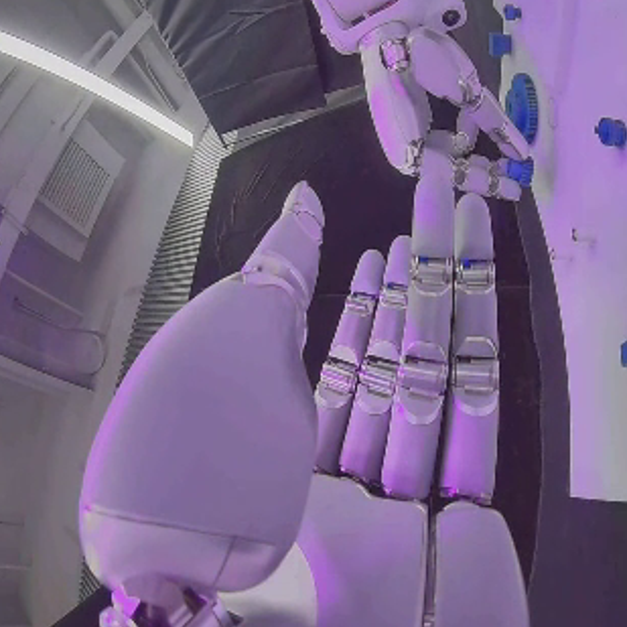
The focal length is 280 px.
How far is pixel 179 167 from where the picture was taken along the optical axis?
1.994m

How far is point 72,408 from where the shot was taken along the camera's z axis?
1.390m

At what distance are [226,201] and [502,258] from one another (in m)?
1.211

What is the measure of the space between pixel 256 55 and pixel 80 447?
7.127ft

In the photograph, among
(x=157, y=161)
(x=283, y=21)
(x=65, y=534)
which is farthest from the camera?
(x=157, y=161)

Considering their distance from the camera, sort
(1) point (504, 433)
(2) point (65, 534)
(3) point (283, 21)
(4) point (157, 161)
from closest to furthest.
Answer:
(1) point (504, 433) → (3) point (283, 21) → (2) point (65, 534) → (4) point (157, 161)

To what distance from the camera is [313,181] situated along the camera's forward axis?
1051 mm

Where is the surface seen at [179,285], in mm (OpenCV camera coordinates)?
(-714, -123, 1357)

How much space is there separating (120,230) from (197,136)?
833mm

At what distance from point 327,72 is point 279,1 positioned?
1.098 ft

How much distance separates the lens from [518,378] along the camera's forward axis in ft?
1.836

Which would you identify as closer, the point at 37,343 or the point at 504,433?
the point at 504,433

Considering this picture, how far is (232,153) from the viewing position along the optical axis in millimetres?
1447

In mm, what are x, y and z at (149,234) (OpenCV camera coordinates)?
(-1266, -498, 1859)

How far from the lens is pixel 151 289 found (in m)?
1.510

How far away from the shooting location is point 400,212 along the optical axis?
827mm

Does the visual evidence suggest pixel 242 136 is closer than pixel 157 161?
Yes

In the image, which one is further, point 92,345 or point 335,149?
point 92,345

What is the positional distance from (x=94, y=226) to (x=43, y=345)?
81.2 centimetres

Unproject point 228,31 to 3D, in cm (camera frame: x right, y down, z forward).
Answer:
(-34.4, -98.8, 92.2)

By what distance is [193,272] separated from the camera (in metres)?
1.279

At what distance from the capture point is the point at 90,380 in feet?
4.931

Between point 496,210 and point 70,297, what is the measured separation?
2387mm
